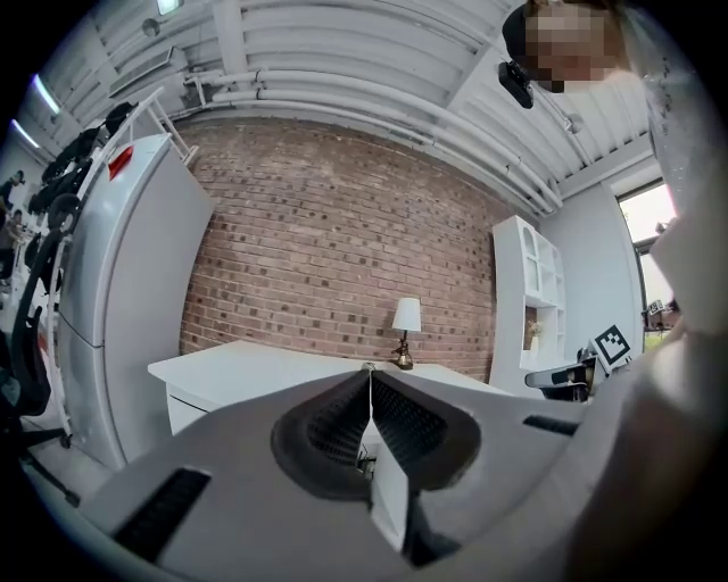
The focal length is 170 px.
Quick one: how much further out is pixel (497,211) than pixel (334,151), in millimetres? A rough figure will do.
The distance from the camera to pixel (497,211) exceeds that to pixel (334,151) by 364 mm.

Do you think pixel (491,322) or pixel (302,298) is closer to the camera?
Pixel (491,322) and pixel (302,298) differ in depth, and the closer of them is pixel (302,298).

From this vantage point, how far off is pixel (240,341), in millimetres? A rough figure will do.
From the look of it, pixel (240,341) is 773 mm from the camera.

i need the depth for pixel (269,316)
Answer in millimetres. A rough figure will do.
Along the camera's viewing axis, pixel (269,316) is 856 mm out.

